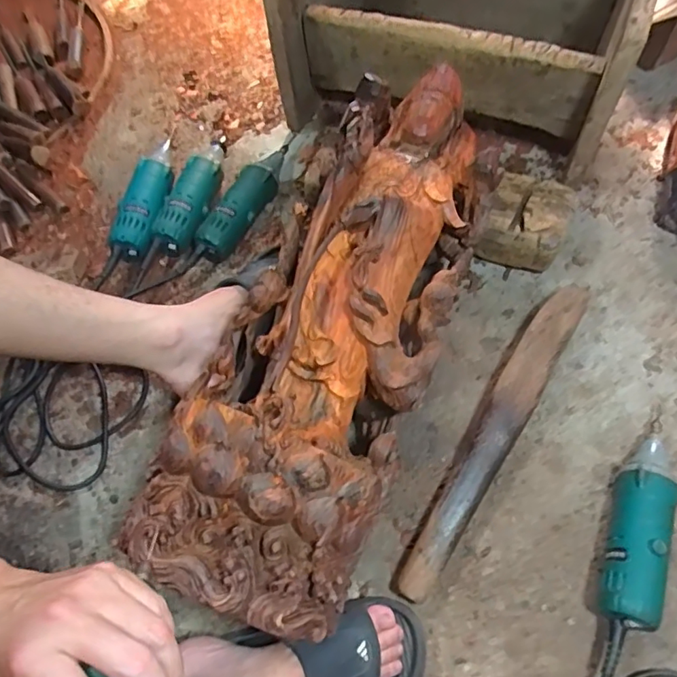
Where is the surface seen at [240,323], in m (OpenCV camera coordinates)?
(-0.103, -0.015, 0.563)

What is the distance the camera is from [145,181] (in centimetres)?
75.0

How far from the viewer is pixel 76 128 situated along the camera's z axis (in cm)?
86.7

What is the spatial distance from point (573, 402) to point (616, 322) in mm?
122

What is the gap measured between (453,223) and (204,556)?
15.88 inches

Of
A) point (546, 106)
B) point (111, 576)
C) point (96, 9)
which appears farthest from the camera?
point (96, 9)

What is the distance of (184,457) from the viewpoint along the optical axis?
453 mm

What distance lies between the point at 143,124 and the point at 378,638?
817mm

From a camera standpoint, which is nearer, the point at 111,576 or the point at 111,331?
the point at 111,576

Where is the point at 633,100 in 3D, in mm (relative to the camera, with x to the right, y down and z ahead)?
(442, -357, 834)

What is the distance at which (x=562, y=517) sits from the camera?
1.876ft

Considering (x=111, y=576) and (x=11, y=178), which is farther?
(x=11, y=178)

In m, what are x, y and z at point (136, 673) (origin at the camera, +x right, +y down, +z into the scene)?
(-0.098, 0.162, 0.252)

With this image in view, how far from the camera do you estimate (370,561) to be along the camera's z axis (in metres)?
0.57

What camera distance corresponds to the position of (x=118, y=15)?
1017mm

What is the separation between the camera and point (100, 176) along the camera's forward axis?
824mm

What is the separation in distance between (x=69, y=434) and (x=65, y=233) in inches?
11.84

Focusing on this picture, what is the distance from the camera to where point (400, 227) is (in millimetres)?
521

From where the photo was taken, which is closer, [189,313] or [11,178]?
[189,313]

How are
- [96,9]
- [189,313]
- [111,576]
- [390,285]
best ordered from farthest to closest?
[96,9] → [189,313] → [390,285] → [111,576]

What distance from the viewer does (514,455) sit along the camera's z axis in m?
0.60

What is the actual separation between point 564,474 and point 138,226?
1.985 feet

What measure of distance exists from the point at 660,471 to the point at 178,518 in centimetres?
46.5
